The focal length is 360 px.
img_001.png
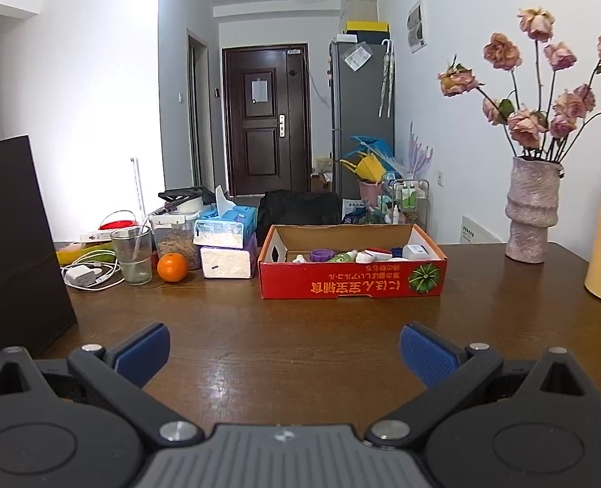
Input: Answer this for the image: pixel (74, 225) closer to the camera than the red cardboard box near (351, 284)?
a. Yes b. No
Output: b
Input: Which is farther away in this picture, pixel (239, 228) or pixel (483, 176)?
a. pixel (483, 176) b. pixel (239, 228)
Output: a
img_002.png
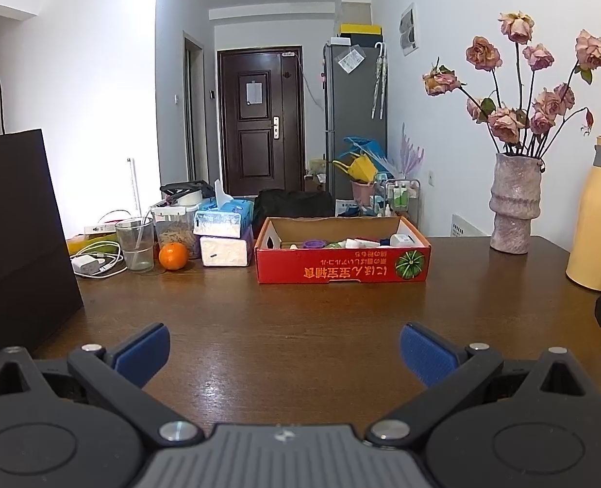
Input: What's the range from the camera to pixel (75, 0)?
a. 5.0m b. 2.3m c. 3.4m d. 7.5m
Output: b
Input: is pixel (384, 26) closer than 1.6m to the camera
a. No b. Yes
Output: a
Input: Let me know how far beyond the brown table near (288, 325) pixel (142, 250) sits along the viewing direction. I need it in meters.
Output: 0.2m
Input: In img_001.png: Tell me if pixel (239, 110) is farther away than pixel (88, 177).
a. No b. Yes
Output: b
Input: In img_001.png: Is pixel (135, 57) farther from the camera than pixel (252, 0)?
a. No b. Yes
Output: a
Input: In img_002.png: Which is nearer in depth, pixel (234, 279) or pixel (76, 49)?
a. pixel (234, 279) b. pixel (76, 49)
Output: a
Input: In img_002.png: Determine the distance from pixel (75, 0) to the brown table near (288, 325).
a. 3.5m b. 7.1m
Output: a
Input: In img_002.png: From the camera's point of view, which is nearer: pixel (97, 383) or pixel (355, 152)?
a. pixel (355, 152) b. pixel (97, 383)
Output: b
